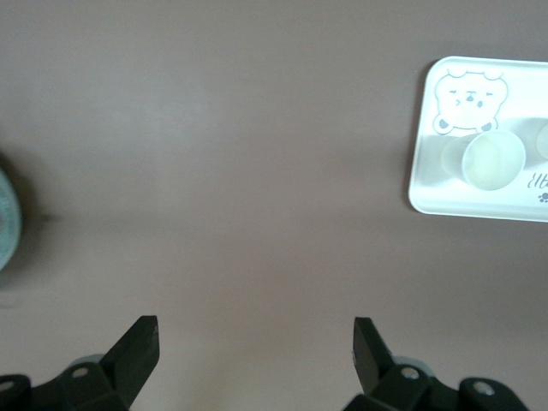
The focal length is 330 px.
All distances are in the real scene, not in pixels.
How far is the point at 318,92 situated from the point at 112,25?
0.304m

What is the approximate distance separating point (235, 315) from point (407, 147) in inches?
14.97

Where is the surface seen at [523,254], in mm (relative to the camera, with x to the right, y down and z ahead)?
(389, 72, 519)

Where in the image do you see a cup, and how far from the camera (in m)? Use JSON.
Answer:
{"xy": [492, 160], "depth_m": 0.422}

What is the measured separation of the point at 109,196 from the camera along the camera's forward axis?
1.695 ft

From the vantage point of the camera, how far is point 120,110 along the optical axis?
0.487m

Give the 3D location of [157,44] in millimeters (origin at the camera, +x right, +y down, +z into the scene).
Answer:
(-169, -233, 466)

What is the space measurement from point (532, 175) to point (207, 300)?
538mm

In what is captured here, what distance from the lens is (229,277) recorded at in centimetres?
54.0

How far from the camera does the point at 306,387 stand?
0.582 m

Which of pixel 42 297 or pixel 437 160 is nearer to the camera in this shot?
pixel 437 160

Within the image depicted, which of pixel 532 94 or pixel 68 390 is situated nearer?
pixel 68 390

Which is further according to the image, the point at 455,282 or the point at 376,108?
the point at 455,282

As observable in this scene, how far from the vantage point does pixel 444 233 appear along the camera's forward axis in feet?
1.688

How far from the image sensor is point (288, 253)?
529mm

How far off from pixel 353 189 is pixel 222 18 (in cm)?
30.6

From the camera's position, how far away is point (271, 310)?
55.1 cm

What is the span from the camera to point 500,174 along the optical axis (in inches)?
16.50

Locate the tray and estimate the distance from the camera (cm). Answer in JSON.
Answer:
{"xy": [445, 193], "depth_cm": 49.7}
